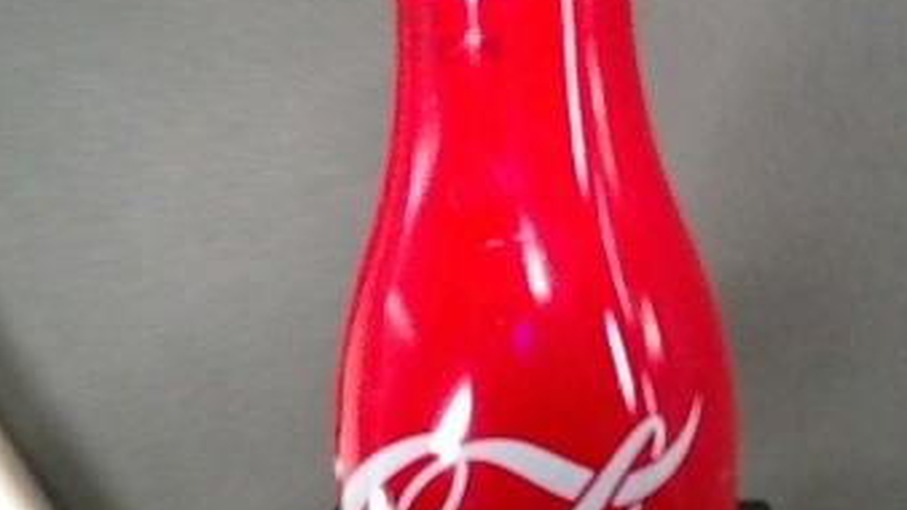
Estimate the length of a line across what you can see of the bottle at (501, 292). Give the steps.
True size ≈ 4.1 cm
Edges: (355, 292), (709, 292)
Size in pixels = 709 − 355 = 354 px
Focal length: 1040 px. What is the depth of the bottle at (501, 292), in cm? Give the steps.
Distance from the camera = focal length × true size ÷ size in pixels = 1040 × 4.1 ÷ 354 = 12.0 cm
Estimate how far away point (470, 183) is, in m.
0.111
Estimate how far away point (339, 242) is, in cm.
22.2
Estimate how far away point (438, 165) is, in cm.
11.2
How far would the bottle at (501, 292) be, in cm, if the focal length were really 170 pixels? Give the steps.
Distance from the camera = focal length × true size ÷ size in pixels = 170 × 4.1 ÷ 354 = 2.0 cm
